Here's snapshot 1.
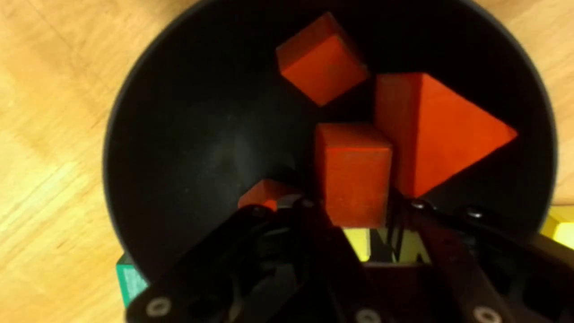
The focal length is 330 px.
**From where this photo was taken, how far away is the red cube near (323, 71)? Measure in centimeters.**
It's roughly 14.0 cm from the lens.

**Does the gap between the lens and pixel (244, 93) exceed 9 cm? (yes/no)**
Yes

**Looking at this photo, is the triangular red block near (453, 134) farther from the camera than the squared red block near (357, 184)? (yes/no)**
No

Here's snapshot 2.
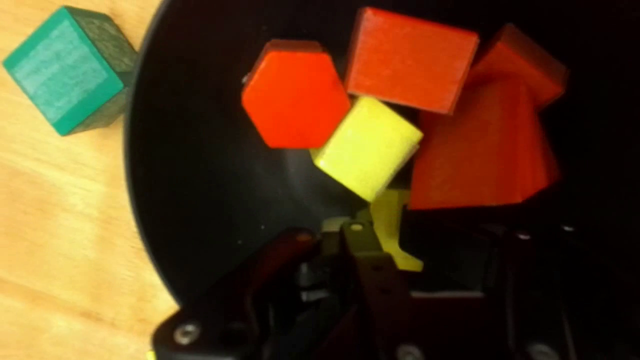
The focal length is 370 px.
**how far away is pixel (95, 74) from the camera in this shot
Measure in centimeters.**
Maybe 14.9 cm.

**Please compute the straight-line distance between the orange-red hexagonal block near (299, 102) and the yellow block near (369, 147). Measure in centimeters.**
The distance is about 3.1 cm.

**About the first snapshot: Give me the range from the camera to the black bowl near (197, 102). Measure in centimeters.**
The depth is 15.1 cm.

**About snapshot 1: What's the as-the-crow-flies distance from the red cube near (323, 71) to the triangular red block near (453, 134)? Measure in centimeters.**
Roughly 5.7 cm.

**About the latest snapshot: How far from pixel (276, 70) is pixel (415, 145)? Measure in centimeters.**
My estimate is 5.8 cm.

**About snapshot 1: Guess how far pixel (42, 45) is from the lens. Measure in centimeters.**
The camera is 17.2 cm from pixel (42, 45).

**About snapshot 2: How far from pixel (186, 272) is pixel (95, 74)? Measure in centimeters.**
They're about 8.9 cm apart.

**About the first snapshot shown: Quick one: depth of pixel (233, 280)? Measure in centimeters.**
About 10.2 cm from the camera.

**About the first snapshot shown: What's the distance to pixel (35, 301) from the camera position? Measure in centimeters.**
Its depth is about 24.9 cm.

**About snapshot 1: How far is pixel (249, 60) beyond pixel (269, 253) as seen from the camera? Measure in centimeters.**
Looks like 3.1 cm.

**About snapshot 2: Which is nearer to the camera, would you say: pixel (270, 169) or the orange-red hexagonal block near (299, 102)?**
The orange-red hexagonal block near (299, 102) is nearer.

